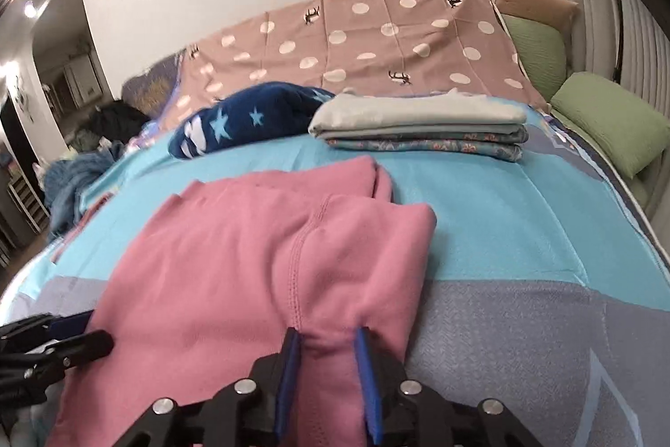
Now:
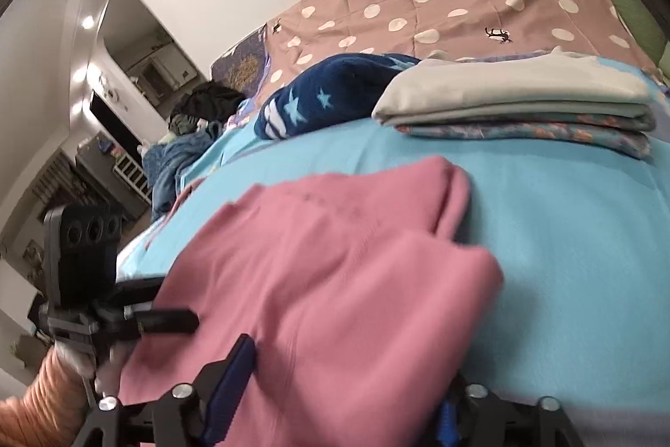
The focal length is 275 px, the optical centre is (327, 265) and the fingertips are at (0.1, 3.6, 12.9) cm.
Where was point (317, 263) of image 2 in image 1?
[287, 222]
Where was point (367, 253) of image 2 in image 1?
[327, 213]
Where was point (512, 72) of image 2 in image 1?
[419, 103]
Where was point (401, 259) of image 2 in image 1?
[366, 212]
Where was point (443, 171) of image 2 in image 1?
[372, 165]
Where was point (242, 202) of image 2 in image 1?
[186, 194]
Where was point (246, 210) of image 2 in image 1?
[191, 201]
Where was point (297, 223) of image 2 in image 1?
[257, 199]
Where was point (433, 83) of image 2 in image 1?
[358, 108]
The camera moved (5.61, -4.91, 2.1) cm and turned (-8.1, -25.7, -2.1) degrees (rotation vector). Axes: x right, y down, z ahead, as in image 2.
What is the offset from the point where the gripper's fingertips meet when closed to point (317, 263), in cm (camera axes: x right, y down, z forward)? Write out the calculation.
In image 1: (287, 222)
Lens distortion: small
With the camera's turn undone = (287, 222) rotated by (8.1, 25.7, 2.1) degrees = (417, 179)
Shift in x = 417 - 317 = 100 px
Pixels from centre = 417 - 327 = 90 px
Depth = (focal length × move right - pixels from centre × move ahead) / shift = (275 × 5.61 - 90 × 2.1) / 100 = (1542.75 - 189) / 100 = 1353.75 / 100 = 13.5 cm
Right of the camera = (x - centre x) × depth / focal length = (317 - 327) × 13.5 / 275 = -0.5 cm
Down from the camera = (y - centre y) × depth / focal length = (263 - 265) × 13.5 / 275 = -0.1 cm
Offset = (right, down, depth) - fingertips = (-0.5, -0.1, 13.5) - (0.1, 3.6, 12.9) = (-0.6, -3.7, 0.6) cm
If I closed now, would that point be between the fingertips? no
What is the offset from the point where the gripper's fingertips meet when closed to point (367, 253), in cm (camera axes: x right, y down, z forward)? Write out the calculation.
In image 1: (327, 213)
Lens distortion: small
With the camera's turn undone = (327, 213) rotated by (8.1, 25.7, 2.1) degrees = (466, 165)
Shift in x = 466 - 367 = 99 px
Pixels from centre = 466 - 327 = 139 px
Depth = (focal length × move right - pixels from centre × move ahead) / shift = (275 × 5.61 - 139 × 2.1) / 99 = (1542.75 - 291.9) / 99 = 1250.85 / 99 = 12.6 cm
Right of the camera = (x - centre x) × depth / focal length = (367 - 327) × 12.6 / 275 = 1.8 cm
Down from the camera = (y - centre y) × depth / focal length = (253 - 265) × 12.6 / 275 = -0.5 cm
Offset = (right, down, depth) - fingertips = (1.8, -0.5, 12.6) - (0.1, 3.6, 12.9) = (1.7, -4.1, -0.3) cm
If I closed now, would that point be between the fingertips? no
